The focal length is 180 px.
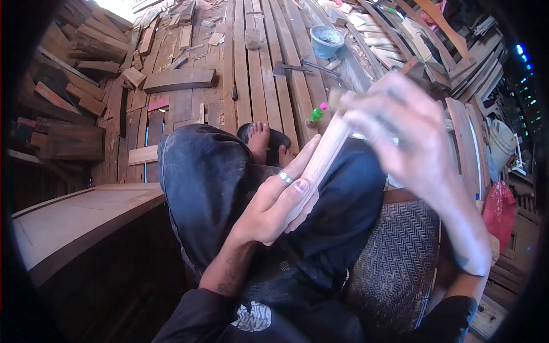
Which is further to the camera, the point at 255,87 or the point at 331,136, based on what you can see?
the point at 255,87

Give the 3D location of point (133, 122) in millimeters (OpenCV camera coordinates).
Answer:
(-1079, -352, 946)

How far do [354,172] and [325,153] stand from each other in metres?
0.159

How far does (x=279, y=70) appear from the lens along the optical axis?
38.37 inches

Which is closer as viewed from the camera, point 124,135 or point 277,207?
point 277,207

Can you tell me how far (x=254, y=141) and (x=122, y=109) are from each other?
1.201 metres

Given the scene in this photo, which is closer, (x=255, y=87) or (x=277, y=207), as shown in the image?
(x=277, y=207)

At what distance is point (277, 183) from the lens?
0.688ft

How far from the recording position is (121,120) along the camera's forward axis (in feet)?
2.965

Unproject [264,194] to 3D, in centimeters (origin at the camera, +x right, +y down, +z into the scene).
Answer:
(-1.6, 3.0, 21.2)

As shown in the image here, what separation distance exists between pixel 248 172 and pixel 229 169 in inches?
1.32

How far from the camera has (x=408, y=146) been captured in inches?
4.58

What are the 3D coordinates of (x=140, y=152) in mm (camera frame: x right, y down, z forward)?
(-941, -118, 922)

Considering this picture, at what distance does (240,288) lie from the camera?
0.301 metres

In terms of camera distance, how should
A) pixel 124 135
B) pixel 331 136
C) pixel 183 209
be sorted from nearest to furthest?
pixel 331 136 < pixel 183 209 < pixel 124 135

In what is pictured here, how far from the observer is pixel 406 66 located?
2.889ft

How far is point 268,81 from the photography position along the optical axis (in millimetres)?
979

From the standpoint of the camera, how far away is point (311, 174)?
20.0cm

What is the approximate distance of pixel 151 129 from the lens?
0.973 metres

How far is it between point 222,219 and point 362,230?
0.271m

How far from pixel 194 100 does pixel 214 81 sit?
200mm

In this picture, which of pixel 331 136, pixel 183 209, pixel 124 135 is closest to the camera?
pixel 331 136

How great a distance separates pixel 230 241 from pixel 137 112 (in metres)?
1.355
